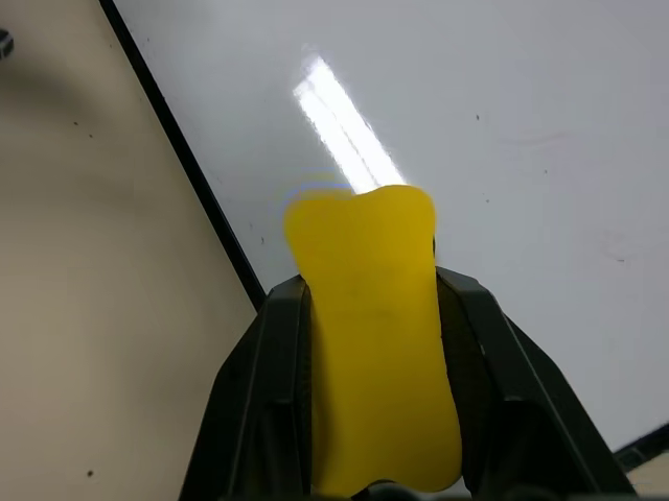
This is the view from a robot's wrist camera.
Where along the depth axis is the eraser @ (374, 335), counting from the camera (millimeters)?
84mm
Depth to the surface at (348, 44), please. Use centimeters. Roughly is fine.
13cm
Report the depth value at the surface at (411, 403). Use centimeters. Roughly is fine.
8cm
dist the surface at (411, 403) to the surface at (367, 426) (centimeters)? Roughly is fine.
1cm
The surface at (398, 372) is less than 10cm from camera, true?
Yes
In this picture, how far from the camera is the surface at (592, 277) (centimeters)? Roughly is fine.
11cm
